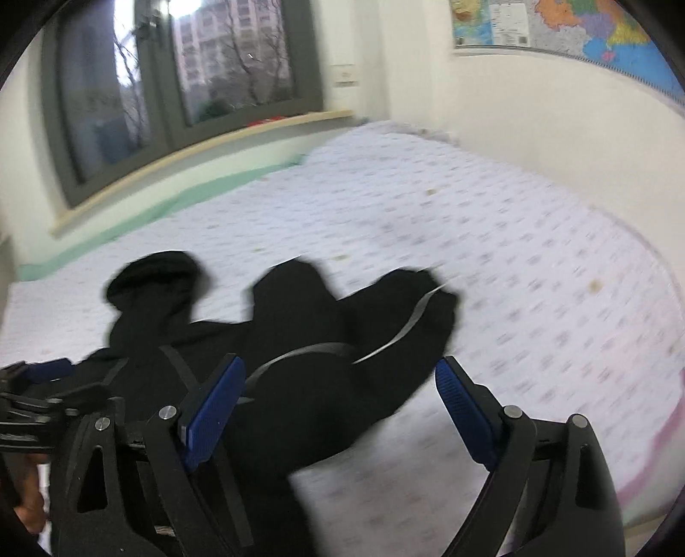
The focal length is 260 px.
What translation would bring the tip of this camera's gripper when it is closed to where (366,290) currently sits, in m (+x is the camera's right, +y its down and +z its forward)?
(0.038, -0.030, 0.281)

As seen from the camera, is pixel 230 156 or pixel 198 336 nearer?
pixel 198 336

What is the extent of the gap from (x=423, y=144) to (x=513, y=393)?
1.846 feet

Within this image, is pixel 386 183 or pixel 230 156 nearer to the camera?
pixel 386 183

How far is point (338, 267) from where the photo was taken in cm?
47.4

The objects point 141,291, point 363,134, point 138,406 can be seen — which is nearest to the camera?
point 138,406

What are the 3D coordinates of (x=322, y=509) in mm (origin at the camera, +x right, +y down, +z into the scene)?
(-22, 257, 222)

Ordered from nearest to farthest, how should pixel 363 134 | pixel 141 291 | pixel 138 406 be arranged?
pixel 138 406
pixel 141 291
pixel 363 134

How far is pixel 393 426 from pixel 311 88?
3.371ft

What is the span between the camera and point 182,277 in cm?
49.5

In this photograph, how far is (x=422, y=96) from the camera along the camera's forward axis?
0.60 m

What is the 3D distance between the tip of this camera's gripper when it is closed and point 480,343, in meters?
0.26

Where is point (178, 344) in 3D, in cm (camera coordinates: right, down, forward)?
(-30.8, 10.9, 42.1)

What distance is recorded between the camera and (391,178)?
529 mm

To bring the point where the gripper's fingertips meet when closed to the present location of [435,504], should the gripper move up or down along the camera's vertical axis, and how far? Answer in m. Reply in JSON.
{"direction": "down", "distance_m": 0.210}

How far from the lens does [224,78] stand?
660 millimetres

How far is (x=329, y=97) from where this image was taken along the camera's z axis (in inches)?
28.40

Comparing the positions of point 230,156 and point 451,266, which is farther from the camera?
point 230,156

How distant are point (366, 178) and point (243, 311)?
389mm

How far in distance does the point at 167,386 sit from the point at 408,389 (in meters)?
0.39

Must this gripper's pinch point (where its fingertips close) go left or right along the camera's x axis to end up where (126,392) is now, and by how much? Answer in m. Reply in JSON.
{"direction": "left", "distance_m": 0.412}

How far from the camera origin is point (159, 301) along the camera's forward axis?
1.567 feet

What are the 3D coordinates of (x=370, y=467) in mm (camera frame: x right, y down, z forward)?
(35, 214, 256)

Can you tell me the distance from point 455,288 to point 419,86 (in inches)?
24.80

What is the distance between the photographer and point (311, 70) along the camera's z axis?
2.348 feet

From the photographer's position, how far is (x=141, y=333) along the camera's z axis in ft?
1.41

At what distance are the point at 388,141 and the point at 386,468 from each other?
686 mm
